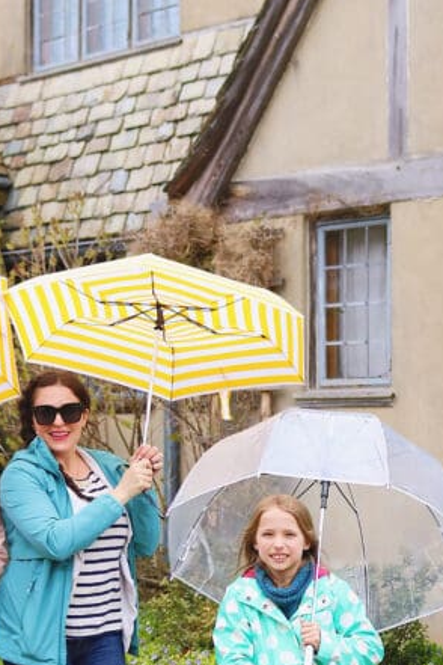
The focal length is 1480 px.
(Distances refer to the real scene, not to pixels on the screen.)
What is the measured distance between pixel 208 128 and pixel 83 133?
2.82 m

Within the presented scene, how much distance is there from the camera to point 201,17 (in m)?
13.2

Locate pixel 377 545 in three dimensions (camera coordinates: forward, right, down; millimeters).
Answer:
(5008, 525, 717)

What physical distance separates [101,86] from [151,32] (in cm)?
67

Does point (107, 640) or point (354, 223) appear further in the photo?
point (354, 223)

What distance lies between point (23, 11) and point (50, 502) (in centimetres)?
1082

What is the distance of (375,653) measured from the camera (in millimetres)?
4577

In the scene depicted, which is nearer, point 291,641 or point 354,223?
point 291,641

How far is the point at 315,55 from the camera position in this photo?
10.7 meters

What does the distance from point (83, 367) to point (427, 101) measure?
5322 mm

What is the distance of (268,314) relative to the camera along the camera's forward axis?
5.28 m

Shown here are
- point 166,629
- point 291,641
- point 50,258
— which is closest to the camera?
point 291,641

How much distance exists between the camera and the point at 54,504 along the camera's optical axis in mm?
4838

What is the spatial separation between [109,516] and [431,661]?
5.00 metres

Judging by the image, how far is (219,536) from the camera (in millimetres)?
5127

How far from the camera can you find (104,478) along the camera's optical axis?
5.07 metres

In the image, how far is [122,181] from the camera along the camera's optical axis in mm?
12792

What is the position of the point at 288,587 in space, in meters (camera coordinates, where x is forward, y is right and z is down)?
(4.66, 0.21, 0.80)

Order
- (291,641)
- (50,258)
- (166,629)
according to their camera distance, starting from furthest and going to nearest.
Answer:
(50,258) > (166,629) > (291,641)

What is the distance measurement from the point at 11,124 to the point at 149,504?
33.2 feet

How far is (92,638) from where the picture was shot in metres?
4.83

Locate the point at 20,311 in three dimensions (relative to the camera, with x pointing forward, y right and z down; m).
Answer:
(5.15, -0.70, -0.07)

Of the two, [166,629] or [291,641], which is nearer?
[291,641]
